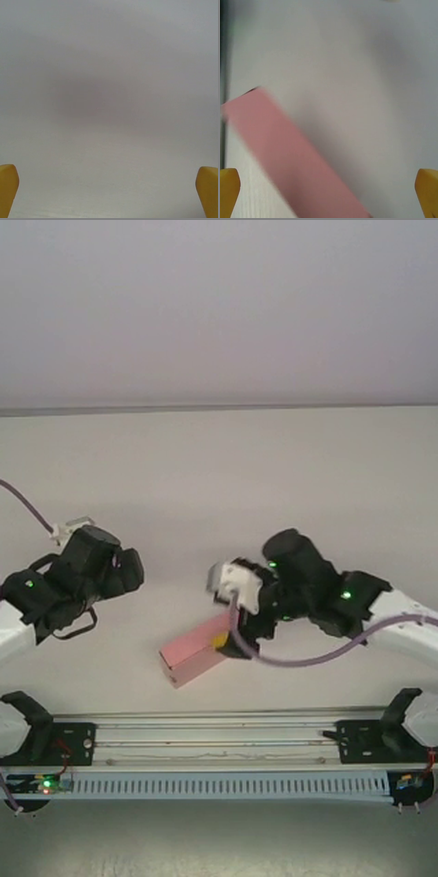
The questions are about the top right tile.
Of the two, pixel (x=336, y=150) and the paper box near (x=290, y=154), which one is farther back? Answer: pixel (x=336, y=150)
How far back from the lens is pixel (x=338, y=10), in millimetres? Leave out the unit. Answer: 365
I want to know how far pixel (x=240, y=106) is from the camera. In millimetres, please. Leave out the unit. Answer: 154
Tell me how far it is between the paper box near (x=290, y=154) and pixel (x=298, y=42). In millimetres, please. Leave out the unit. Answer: 244
